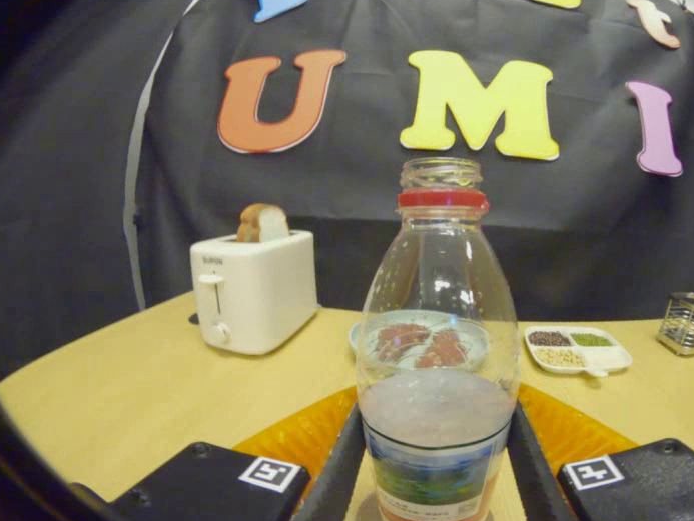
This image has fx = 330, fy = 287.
- range to the colourful label at pixel <436, 478>: 8.6 centimeters
- camera distance the spot at <534, 176> minus the white toaster at pixel <252, 291>: 17.2 centimeters
- the spot at <360, 93> depth: 62.8 centimeters
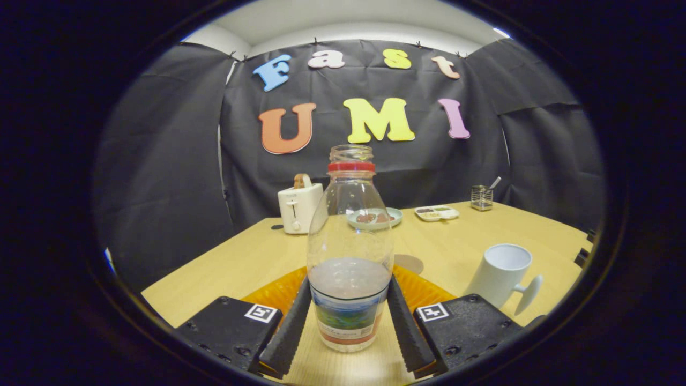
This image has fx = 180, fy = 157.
- range to the spot at <388, 71>: 76.8 centimeters
- the bottle at pixel <350, 252> depth: 9.5 centimeters
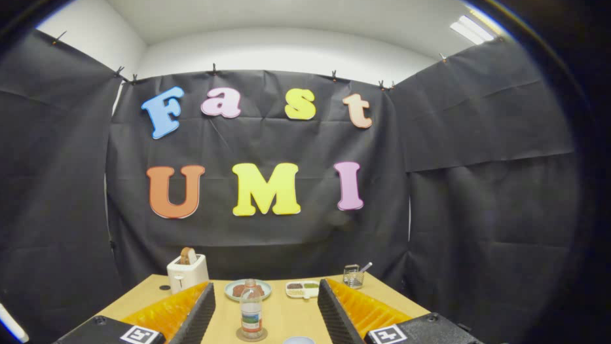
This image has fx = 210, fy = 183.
- range to the spot at <319, 244>: 107.3 centimeters
- the spot at <147, 155> depth: 93.6 centimeters
